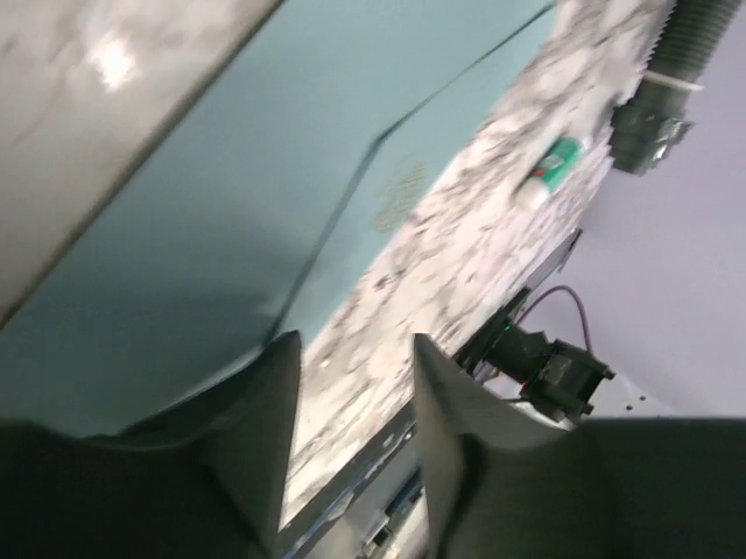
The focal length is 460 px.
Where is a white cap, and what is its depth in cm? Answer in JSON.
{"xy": [532, 195], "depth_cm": 30.9}
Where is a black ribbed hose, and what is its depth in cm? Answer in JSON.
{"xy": [648, 125], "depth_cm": 38.6}
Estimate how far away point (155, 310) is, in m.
0.11
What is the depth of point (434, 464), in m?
0.10
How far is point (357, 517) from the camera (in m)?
0.58
